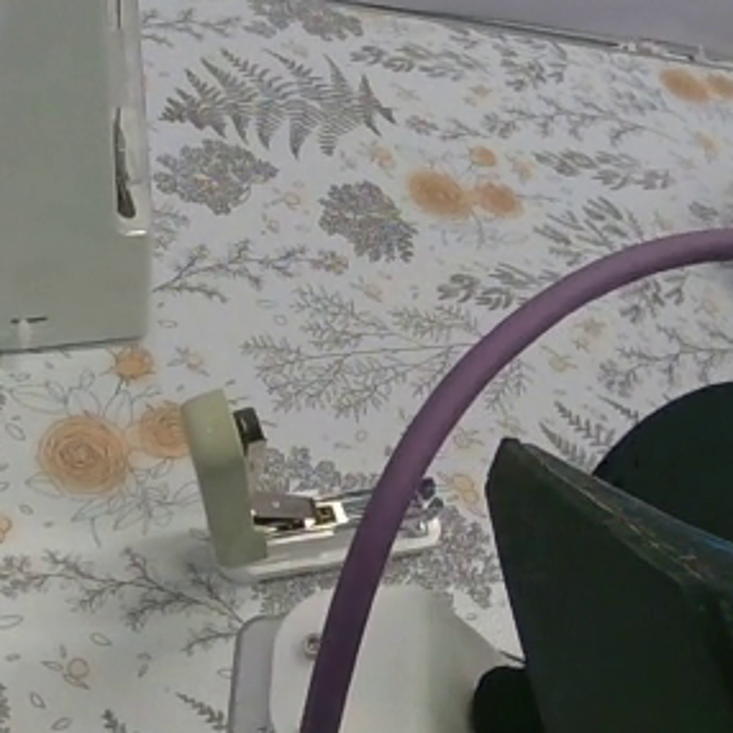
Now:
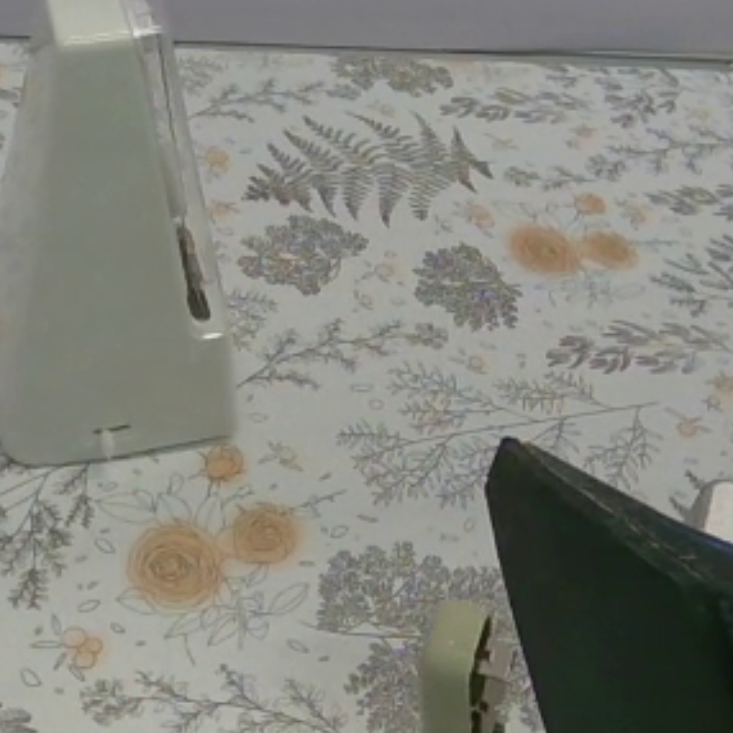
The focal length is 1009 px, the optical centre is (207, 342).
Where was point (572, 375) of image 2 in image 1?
[460, 309]
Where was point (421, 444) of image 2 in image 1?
[320, 360]
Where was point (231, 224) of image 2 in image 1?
[149, 141]
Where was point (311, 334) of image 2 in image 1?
[221, 251]
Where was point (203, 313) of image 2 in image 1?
[129, 212]
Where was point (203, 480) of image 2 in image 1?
[113, 377]
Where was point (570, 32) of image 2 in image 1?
out of view
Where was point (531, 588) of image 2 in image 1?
on the gripper
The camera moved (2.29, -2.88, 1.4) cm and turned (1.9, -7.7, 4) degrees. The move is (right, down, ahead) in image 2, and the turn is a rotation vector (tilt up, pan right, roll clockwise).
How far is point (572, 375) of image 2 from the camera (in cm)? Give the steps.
Same point in image 1: (460, 309)
Lens distortion: small
Without the rotation = (460, 309) rotated by (-1.9, 7.7, -4) degrees = (608, 319)
Disparity in y = 319 - 375 = -56 px
Pixels from centre = 319 - 342 = -23 px
Depth = (focal length * move down - pixels from centre * move ahead) / disparity = (1009 * (-2.88) - (-23) * 1.4) / (-56) = (-2905.92 - (-32.2)) / (-56) = -2873.72 / (-56) = 51.3 cm
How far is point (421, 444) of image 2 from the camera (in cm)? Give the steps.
Same point in image 1: (320, 360)
Lens distortion: small
Without the rotation = (320, 360) rotated by (-1.9, 7.7, -4) degrees = (463, 381)
Disparity in y = 381 - 444 = -63 px
Pixels from centre = 381 - 342 = 39 px
Depth = (focal length * move down - pixels from centre * move ahead) / disparity = (1009 * (-2.88) - 39 * 1.4) / (-63) = (-2905.92 - 54.6) / (-63) = -2960.52 / (-63) = 47.0 cm
